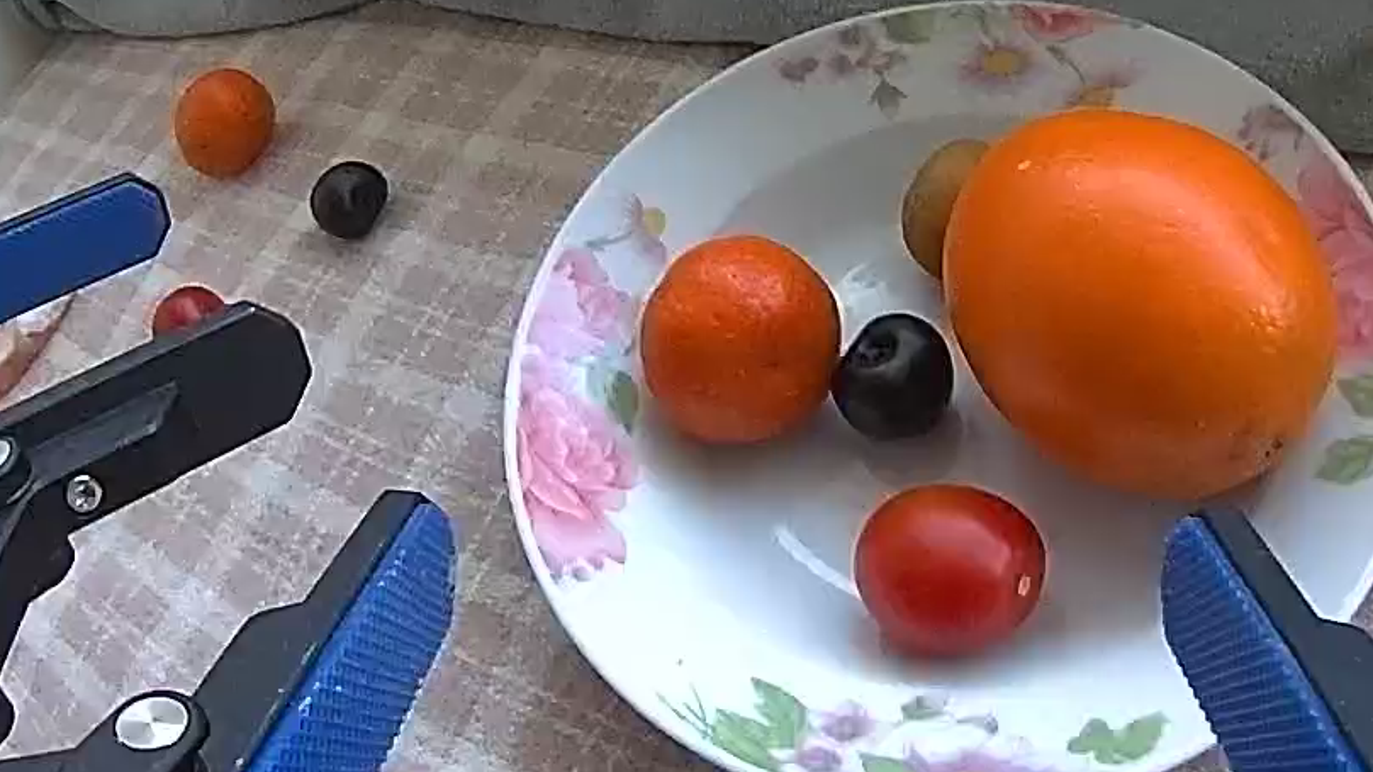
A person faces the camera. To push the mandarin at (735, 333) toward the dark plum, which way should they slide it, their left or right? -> right
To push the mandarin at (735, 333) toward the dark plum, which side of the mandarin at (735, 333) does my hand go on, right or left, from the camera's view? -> right
